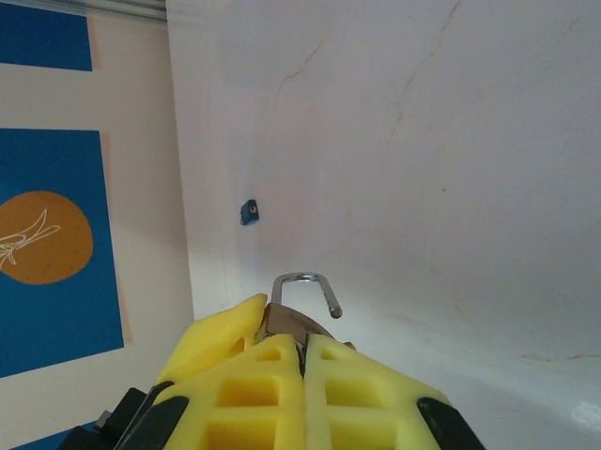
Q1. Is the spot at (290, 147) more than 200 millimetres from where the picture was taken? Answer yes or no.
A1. yes

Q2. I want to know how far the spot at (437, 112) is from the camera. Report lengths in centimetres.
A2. 20.8 centimetres

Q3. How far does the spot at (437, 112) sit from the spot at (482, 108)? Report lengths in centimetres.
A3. 2.7 centimetres

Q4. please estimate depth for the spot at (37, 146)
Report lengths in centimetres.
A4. 63.2 centimetres

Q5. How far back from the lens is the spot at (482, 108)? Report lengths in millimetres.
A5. 185 millimetres

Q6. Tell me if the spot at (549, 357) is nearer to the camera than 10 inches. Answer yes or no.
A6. yes

